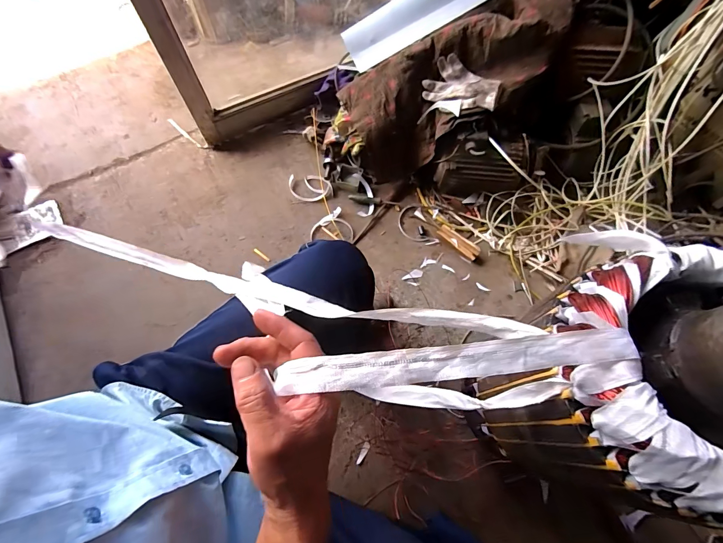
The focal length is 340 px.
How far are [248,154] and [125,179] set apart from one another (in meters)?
0.399

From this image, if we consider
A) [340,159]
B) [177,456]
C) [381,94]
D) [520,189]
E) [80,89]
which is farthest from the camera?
[80,89]

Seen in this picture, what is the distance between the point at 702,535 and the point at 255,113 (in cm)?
157.9

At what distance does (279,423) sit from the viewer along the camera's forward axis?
22.2 cm

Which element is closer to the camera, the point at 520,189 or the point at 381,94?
the point at 381,94

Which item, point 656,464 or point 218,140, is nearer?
point 656,464

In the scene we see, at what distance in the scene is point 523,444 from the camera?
411mm

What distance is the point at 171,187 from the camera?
107.6 centimetres

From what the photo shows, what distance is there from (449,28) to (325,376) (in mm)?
968

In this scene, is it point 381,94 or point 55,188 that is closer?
point 381,94

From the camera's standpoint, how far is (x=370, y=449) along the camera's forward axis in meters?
0.786

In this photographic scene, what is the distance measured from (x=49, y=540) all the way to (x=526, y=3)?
1.200 m

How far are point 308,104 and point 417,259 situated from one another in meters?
0.676

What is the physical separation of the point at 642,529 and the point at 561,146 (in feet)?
3.094

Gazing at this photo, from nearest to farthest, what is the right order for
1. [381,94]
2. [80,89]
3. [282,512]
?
[282,512], [381,94], [80,89]

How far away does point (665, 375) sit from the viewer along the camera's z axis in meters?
0.283

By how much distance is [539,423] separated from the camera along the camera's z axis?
1.155ft

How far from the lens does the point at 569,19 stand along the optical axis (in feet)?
2.753

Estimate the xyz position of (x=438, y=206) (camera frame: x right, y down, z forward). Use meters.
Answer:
(0.236, -0.198, 1.051)

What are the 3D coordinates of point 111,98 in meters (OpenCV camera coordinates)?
(-0.926, -0.641, 1.275)

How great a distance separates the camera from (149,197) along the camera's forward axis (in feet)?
3.427

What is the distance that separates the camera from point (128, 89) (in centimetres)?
129.0

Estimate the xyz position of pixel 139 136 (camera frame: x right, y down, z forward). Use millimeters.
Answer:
(-766, -466, 1188)
